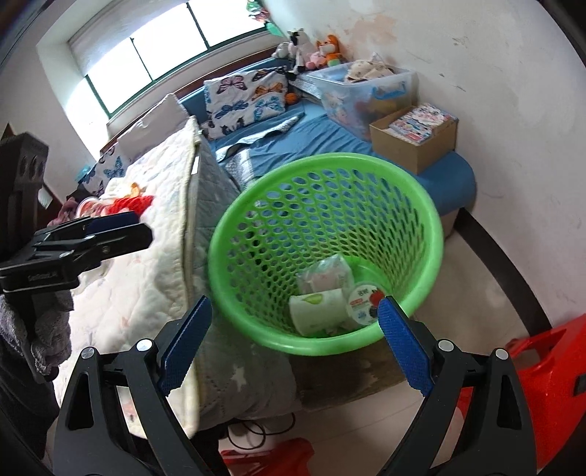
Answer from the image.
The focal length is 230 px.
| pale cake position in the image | No pale cake visible. |
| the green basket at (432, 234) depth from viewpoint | 18.8 centimeters. |
